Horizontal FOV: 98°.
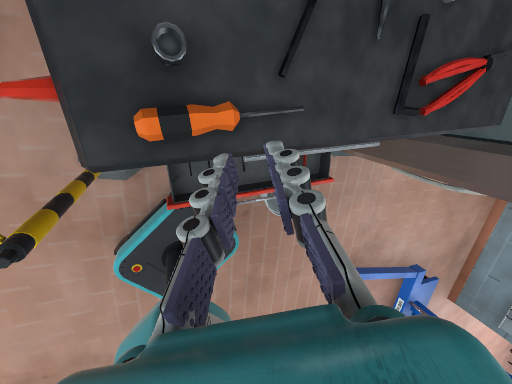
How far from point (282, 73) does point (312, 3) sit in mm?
72

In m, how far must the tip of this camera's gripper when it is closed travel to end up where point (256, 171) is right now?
0.675

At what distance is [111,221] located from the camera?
4.031 ft

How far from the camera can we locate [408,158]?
0.971 meters

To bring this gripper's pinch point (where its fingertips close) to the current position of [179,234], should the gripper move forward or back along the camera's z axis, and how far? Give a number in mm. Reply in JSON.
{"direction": "back", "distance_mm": 54}

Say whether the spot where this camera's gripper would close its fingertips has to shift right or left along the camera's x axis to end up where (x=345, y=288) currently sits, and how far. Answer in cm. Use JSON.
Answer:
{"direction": "right", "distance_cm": 2.8}

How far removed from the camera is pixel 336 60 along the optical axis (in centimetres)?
27.0

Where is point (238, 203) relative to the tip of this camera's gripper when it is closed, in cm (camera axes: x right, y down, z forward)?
(-5.9, 5.3, 63.9)

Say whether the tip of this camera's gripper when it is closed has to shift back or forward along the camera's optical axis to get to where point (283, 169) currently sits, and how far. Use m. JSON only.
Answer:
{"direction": "back", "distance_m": 0.029}

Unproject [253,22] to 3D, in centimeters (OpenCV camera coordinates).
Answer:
(-0.3, -17.1, 22.5)

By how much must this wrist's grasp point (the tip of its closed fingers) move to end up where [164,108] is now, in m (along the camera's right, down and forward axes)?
(-0.084, -0.067, 0.062)

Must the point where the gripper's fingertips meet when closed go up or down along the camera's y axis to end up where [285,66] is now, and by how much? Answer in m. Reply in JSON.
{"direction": "up", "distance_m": 0.125}

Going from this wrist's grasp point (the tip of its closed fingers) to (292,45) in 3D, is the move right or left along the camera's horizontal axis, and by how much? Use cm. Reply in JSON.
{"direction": "right", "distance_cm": 4.2}

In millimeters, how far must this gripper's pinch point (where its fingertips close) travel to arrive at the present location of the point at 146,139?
129

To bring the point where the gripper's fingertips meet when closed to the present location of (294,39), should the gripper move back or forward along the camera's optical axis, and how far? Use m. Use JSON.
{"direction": "forward", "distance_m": 0.089}

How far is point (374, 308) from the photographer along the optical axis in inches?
2.07

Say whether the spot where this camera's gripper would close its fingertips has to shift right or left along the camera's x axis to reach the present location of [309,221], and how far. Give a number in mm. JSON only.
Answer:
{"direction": "right", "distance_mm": 23}

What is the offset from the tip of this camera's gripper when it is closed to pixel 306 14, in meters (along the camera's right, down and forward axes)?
(0.055, -0.172, 0.083)
